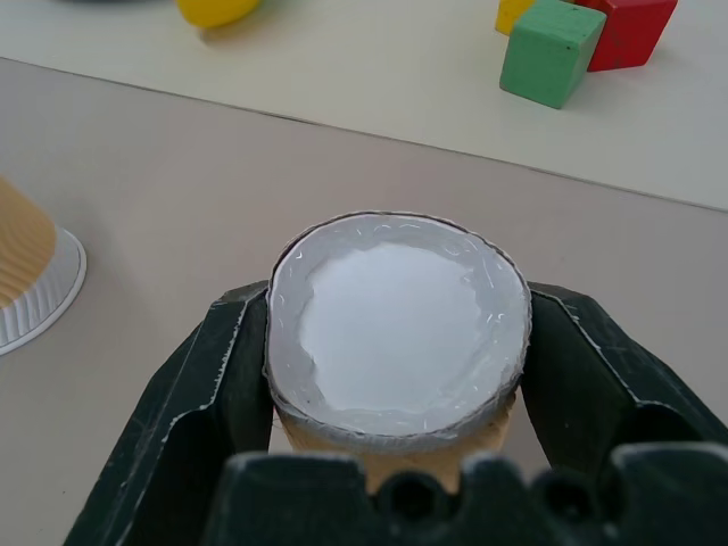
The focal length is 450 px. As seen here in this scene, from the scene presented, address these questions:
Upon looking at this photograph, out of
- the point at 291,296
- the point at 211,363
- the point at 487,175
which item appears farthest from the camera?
the point at 487,175

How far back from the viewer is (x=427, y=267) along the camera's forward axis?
95 millimetres

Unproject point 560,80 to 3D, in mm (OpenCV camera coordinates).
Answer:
(114, -109, 255)

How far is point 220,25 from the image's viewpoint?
31.3 cm

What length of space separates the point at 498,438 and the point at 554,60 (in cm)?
23.9

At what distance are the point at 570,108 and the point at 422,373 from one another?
0.836 ft

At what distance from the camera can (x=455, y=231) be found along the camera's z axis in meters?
0.10

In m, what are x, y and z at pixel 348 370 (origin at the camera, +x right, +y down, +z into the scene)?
(-0.002, 0.018, 0.080)

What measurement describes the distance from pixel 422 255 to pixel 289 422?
1.72 inches

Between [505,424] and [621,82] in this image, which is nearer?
[505,424]

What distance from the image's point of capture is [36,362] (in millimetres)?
181

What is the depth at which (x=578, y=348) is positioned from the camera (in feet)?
0.23

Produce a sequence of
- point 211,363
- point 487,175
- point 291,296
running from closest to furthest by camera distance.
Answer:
point 211,363
point 291,296
point 487,175

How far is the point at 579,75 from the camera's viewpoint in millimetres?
270

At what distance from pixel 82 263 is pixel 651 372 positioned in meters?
0.23

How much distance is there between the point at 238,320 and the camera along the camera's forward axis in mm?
77

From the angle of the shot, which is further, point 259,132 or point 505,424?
point 259,132

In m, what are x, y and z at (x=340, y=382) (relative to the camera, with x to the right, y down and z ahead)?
(-0.003, 0.019, 0.078)

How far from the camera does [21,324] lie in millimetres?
189

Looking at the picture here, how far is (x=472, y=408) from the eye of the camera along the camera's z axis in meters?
0.07

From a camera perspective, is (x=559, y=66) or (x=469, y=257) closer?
(x=469, y=257)

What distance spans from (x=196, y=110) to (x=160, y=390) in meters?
0.26

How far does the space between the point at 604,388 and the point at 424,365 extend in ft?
0.09
